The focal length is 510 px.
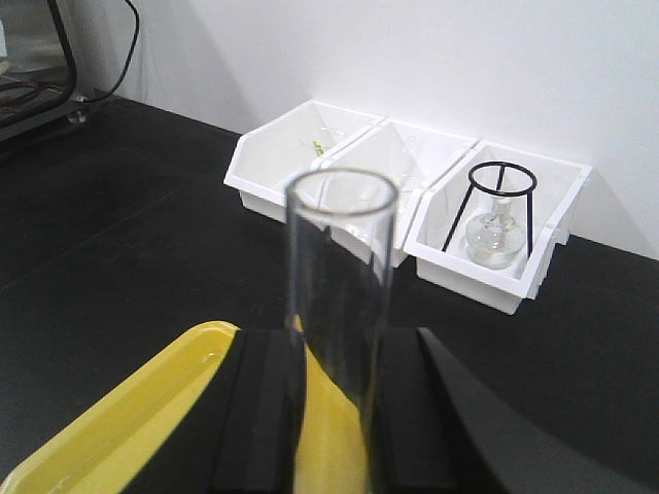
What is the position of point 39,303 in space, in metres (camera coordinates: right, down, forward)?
(-0.372, 0.094, 0.662)

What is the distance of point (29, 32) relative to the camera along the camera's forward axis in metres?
0.99

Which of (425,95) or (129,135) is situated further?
(129,135)

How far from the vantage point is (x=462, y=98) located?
74.6 centimetres

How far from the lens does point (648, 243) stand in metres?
0.70

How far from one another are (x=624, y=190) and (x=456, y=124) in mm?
245

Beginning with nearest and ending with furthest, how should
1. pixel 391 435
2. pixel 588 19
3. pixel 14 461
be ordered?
1. pixel 391 435
2. pixel 14 461
3. pixel 588 19

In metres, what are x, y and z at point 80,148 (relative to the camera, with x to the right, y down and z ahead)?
(-0.496, -0.164, 1.029)

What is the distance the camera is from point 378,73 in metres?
0.81

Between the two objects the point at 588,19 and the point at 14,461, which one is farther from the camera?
the point at 588,19

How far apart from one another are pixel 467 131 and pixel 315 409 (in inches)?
28.50

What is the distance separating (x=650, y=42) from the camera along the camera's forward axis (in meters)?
0.58

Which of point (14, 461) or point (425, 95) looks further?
point (425, 95)

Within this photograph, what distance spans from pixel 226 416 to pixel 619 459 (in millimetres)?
513

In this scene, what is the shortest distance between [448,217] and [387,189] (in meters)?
0.60

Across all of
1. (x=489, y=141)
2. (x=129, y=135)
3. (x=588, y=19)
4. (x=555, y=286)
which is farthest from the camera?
(x=129, y=135)

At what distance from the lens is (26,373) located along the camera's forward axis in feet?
1.87

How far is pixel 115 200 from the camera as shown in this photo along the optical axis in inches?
34.01

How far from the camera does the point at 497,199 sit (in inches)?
25.26

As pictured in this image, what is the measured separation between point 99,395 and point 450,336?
1.287ft

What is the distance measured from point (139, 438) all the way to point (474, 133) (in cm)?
59.5

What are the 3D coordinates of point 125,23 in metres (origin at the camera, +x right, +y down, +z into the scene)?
(-0.436, -0.446, 1.101)

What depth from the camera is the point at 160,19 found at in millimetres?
1035
